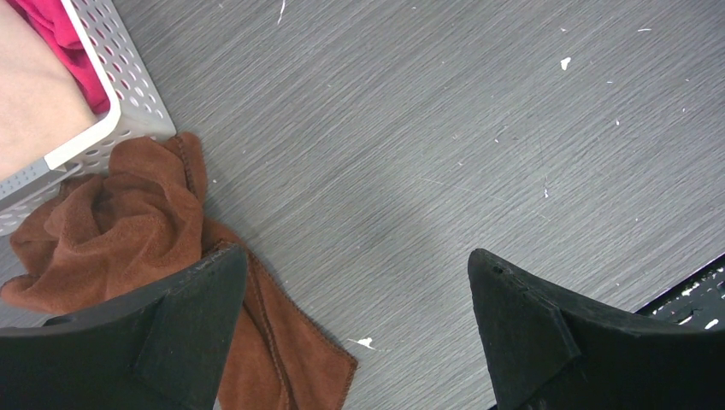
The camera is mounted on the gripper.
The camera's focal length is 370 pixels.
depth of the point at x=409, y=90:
12.1 inches
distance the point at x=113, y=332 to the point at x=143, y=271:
8.2 inches
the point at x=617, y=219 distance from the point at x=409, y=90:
7.7 inches
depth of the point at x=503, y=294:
4.3 inches
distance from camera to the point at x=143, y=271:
9.9 inches
